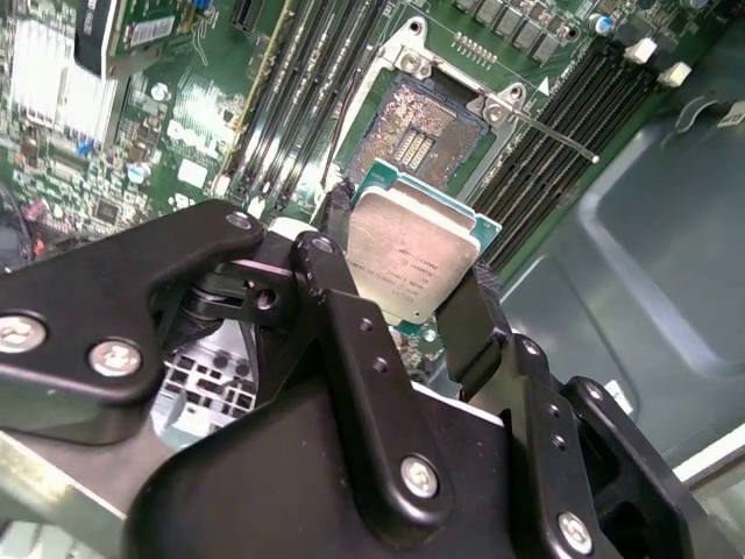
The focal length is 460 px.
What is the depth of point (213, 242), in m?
0.09
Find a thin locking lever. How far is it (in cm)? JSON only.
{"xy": [562, 138], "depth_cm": 22.1}
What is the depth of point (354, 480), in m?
0.06
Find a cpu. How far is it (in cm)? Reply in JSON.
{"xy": [423, 246], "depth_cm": 14.3}
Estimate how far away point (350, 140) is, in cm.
22.9
